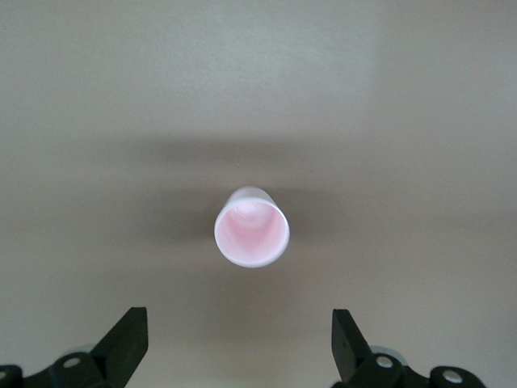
what's the forward distance to the round light-pink plastic cup from the fingertips along the gripper's axis
Use millimetres. Digits only. 235
Would the gripper have to move left or right to meet the round light-pink plastic cup? right
How much should the hand move up or down, in its own frame, to line up with the round light-pink plastic cup (millimetres)? Digits only. Positive means up. 11
